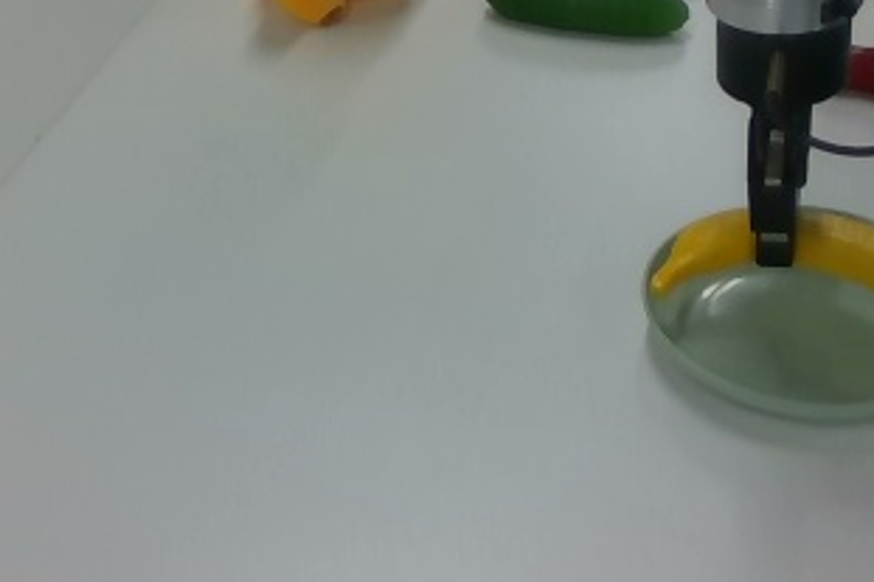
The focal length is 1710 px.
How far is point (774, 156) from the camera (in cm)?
99.1
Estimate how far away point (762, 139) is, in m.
0.994
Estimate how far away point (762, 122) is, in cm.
99.2
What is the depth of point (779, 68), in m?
0.967
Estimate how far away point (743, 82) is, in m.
0.986
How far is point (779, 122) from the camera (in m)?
0.987
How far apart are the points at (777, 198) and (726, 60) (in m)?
0.085
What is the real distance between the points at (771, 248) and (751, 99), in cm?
11.5
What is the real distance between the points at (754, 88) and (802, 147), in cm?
5.8
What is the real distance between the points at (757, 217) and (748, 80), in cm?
8.7
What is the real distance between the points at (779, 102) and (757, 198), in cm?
5.7
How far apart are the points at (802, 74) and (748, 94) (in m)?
0.033
